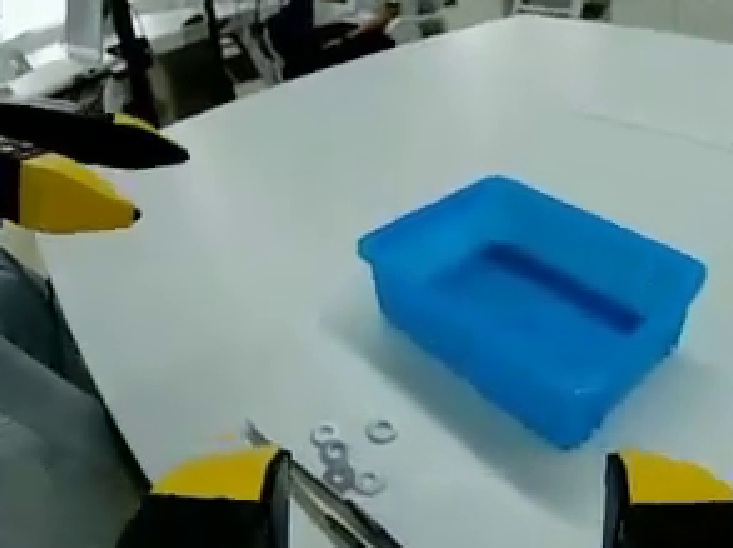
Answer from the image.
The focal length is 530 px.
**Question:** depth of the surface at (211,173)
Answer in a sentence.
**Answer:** The distance between the lens and the surface at (211,173) is 55.7 cm.

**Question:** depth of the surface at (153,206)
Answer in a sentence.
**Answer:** The distance between the lens and the surface at (153,206) is 51.4 cm.

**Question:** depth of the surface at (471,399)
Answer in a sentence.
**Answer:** The distance between the lens and the surface at (471,399) is 26.9 cm.

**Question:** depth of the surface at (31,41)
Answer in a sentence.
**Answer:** The distance between the lens and the surface at (31,41) is 314.2 cm.

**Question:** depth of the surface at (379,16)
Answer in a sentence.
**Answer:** The distance between the lens and the surface at (379,16) is 200.4 cm.

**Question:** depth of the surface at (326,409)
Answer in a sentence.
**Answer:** The distance between the lens and the surface at (326,409) is 27.9 cm.

